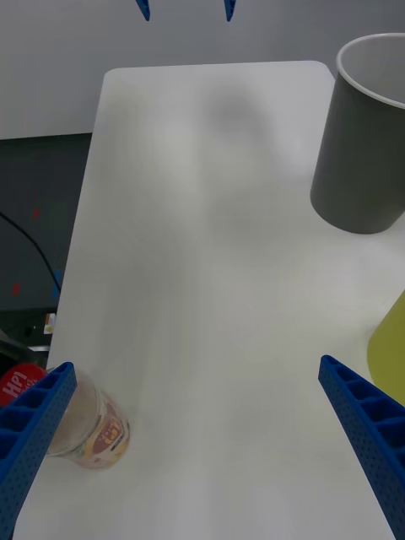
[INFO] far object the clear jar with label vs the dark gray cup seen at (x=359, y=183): dark gray cup
